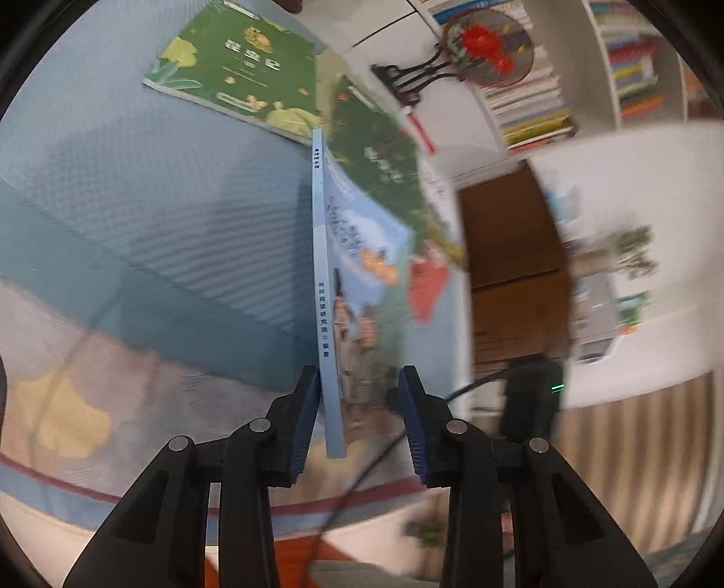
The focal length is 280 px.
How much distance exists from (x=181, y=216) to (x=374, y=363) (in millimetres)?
181

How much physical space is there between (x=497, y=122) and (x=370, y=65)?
343 millimetres

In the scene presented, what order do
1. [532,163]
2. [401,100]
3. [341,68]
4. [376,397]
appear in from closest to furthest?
[376,397] < [341,68] < [401,100] < [532,163]

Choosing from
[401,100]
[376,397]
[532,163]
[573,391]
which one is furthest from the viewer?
[573,391]

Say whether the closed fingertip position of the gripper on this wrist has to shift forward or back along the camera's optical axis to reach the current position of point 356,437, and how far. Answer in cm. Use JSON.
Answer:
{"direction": "forward", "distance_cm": 6.4}

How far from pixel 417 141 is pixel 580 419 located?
1.655 m

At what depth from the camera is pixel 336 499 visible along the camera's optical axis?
0.539ft

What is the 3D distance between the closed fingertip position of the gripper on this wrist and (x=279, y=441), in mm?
63

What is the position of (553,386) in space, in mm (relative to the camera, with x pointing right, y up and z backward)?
(157, -69, -177)

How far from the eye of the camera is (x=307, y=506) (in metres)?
0.144

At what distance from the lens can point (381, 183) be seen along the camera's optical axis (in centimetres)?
28.7

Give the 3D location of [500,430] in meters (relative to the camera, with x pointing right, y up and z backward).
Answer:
(0.102, -0.093, -0.167)

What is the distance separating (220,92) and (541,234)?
0.645m

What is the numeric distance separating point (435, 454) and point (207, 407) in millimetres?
109

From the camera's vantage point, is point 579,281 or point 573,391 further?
point 573,391

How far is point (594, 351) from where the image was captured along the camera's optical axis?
99.5 cm

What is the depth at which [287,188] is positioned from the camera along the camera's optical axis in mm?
190

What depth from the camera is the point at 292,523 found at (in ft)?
0.431

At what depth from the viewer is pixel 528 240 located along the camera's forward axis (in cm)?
54.5

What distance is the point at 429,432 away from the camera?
0.078m

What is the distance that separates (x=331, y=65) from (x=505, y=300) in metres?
0.591

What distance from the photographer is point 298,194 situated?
0.199 meters

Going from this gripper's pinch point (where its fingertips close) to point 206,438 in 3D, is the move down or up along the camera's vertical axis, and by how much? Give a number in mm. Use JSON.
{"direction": "down", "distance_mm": 34}

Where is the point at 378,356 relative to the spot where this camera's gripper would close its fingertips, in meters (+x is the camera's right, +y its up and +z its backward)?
(0.017, -0.012, -0.104)

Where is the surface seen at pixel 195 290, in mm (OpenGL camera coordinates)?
(-84, 6, -124)

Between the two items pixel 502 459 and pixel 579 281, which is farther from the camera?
pixel 579 281

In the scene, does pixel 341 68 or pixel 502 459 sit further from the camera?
pixel 341 68
